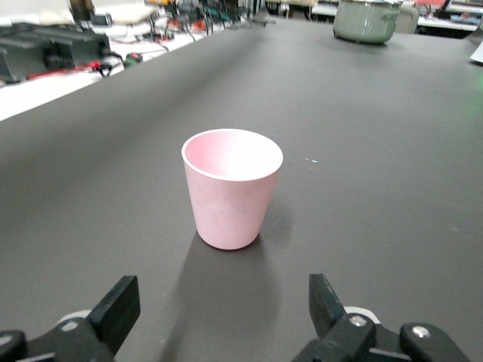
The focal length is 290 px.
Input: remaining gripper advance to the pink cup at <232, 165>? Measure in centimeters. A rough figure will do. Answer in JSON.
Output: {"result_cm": 11}
